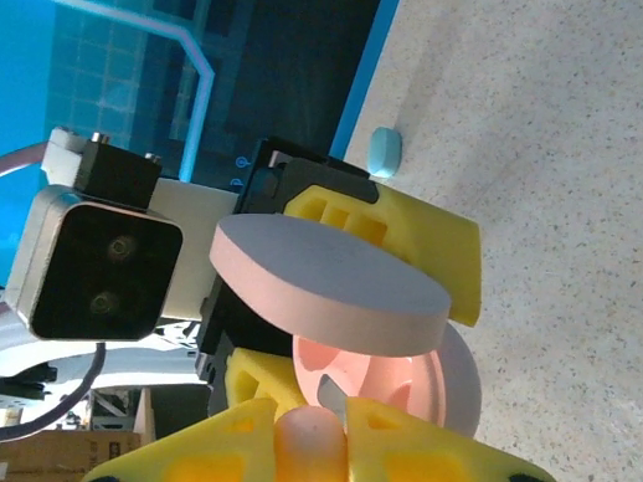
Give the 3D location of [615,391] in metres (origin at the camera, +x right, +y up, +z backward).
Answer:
(0.191, -0.098, -0.320)

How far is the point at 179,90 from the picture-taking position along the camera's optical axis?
677 millimetres

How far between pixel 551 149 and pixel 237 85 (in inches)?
18.07

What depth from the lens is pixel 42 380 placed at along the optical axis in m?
0.42

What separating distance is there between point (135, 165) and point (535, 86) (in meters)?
0.37

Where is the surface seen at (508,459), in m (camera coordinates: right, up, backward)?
(0.026, -0.030, -0.067)

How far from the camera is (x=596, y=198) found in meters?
0.35

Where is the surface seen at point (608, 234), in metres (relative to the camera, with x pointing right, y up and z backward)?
(0.198, 0.005, -0.339)

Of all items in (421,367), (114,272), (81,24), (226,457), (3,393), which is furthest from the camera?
(81,24)

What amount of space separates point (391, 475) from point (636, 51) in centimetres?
38.1

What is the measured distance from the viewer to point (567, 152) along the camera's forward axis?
378 millimetres

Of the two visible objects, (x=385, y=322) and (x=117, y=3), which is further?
(x=117, y=3)

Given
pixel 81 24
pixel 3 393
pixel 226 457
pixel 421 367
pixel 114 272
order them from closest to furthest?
pixel 226 457 < pixel 421 367 < pixel 114 272 < pixel 3 393 < pixel 81 24

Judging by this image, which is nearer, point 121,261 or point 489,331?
point 121,261

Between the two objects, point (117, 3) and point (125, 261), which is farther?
point (117, 3)

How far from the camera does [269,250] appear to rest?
9.2cm

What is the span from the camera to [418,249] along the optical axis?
118mm

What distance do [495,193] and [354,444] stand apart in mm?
403

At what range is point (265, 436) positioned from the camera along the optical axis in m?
0.07

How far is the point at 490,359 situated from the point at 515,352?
2.8 cm

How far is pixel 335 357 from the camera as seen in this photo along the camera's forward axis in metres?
0.12

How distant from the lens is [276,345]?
176 millimetres

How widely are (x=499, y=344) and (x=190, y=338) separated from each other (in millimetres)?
260
